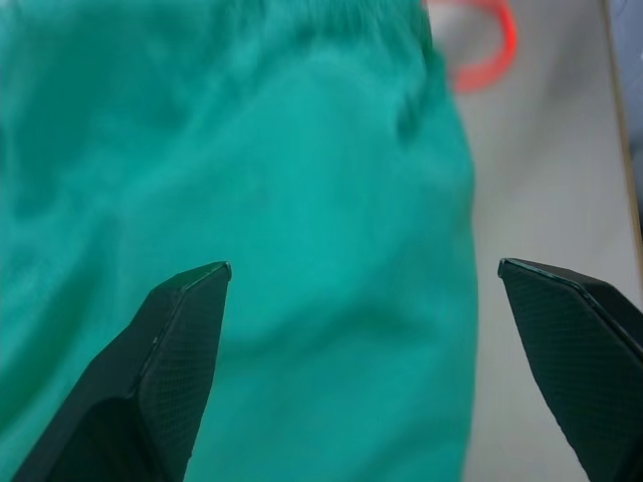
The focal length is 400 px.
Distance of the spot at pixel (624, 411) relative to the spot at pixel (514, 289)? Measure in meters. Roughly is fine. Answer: Roughly 0.04 m.
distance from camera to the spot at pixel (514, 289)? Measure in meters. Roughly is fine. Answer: Roughly 0.10 m.
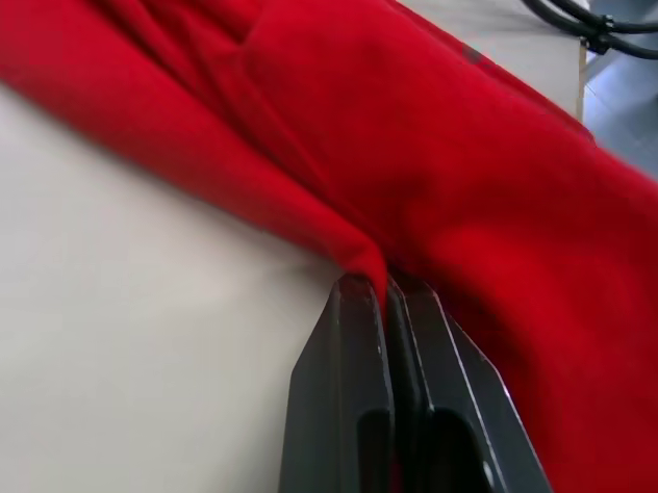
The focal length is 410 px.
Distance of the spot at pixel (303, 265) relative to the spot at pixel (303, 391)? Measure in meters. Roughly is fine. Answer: Roughly 0.04 m.
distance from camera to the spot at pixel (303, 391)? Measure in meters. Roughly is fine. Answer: Roughly 0.06 m.
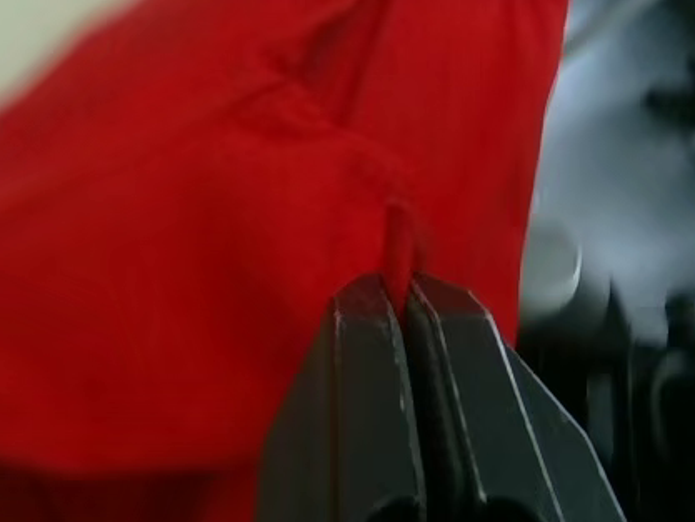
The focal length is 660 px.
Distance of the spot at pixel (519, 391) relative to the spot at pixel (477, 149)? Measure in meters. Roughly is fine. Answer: Roughly 0.16 m.
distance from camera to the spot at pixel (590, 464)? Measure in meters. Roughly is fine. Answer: Roughly 0.06 m.
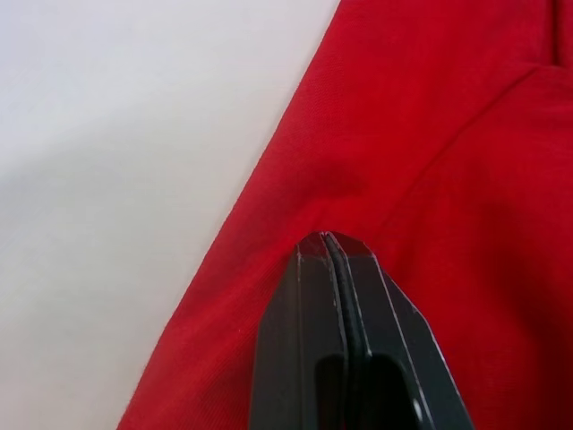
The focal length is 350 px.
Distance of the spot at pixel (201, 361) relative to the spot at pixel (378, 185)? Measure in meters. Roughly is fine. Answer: Roughly 0.06 m.
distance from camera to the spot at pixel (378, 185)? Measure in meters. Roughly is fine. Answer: Roughly 0.10 m.
